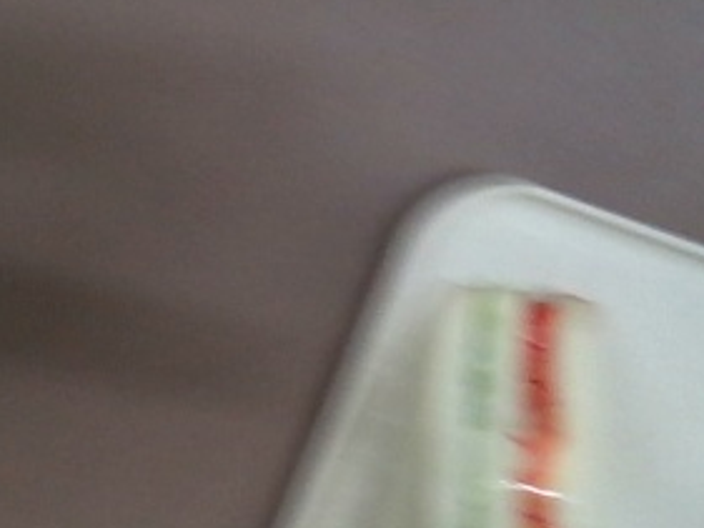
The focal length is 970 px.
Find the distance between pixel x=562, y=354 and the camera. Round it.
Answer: It's 34 centimeters away.
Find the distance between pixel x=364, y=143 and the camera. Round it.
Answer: It's 33 centimeters away.
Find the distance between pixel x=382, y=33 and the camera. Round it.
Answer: It's 32 centimeters away.
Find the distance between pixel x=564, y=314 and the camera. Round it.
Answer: It's 34 centimeters away.
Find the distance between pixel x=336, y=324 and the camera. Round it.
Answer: It's 34 centimeters away.
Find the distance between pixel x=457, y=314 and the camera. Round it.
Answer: It's 34 centimeters away.
